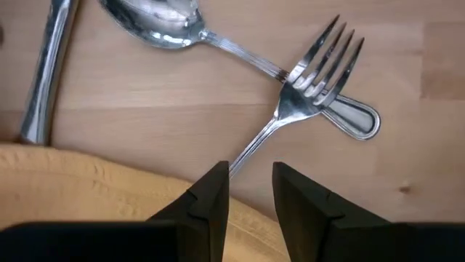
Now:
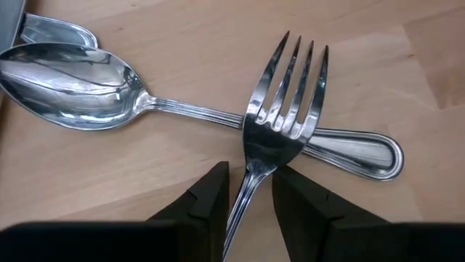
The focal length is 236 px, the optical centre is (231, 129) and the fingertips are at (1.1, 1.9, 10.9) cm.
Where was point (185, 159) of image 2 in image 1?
[224, 87]
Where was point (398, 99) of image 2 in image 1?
[394, 84]
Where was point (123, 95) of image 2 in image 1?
[190, 24]
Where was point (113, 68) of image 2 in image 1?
[188, 1]
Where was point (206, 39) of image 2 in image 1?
out of view
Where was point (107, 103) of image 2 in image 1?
[177, 28]
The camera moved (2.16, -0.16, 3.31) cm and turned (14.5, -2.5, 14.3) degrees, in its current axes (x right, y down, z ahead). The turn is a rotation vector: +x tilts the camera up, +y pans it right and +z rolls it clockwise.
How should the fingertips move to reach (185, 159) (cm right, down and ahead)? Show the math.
In image 1: (224, 87)
Lens distortion: small
With the camera's turn undone = (224, 87) rotated by (-14.5, 2.5, -14.3) degrees = (232, 148)
Shift in x = 232 − 185 = 47 px
Pixels from centre = 232 − 231 = 1 px
Depth = (focal length × move right − pixels from centre × move ahead) ÷ shift = (236 × 2.16 − 1 × 3.31) ÷ 47 = (509.76 − 3.31) ÷ 47 = 506.45 ÷ 47 = 10.8 cm
Right of the camera = (x − centre x) × depth ÷ focal length = (185 − 231) × 10.8 ÷ 236 = -2.1 cm
Down from the camera = (y − centre y) × depth ÷ focal length = (159 − 129) × 10.8 ÷ 236 = 1.4 cm
Offset = (right, down, depth) − fingertips = (-2.1, 1.4, 10.8) − (1.1, 1.9, 10.9) = (-3.2, -0.5, -0.1) cm
Between the fingers? maybe
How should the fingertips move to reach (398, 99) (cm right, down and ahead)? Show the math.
In image 1: (394, 84)
Lens distortion: small
With the camera's turn undone = (394, 84) rotated by (-14.5, 2.5, -14.3) degrees = (394, 103)
Shift in x = 394 − 398 = -4 px, too small to triangulate
Depth by eye ≈ 11.0 cm
Right of the camera = (x − centre x) × depth ÷ focal length = (398 − 231) × 11.0 ÷ 236 = 7.8 cm
Down from the camera = (y − centre y) × depth ÷ focal length = (99 − 129) × 11.0 ÷ 236 = -1.4 cm
Offset = (right, down, depth) − fingertips = (7.8, -1.4, 11.0) − (1.1, 1.9, 10.9) = (6.7, -3.3, 0.1) cm
Between the fingers? no
